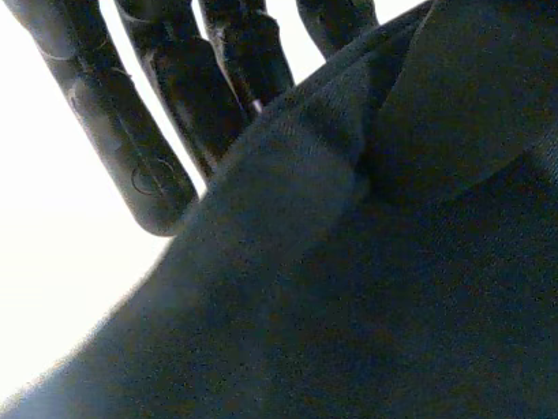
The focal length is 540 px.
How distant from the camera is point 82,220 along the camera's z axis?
73.9 centimetres

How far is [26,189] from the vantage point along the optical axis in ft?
2.453

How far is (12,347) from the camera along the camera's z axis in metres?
0.703

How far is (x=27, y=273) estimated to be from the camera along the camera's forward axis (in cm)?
72.3

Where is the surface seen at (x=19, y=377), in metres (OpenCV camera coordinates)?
(-0.334, 0.217, 0.698)

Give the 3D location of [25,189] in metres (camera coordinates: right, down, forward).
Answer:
(-0.346, -0.028, 0.748)

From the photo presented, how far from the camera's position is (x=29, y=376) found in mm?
697

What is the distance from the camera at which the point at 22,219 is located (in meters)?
0.739

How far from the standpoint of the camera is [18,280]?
721 millimetres

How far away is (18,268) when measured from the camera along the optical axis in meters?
0.724

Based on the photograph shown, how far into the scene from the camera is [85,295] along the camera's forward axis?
718mm
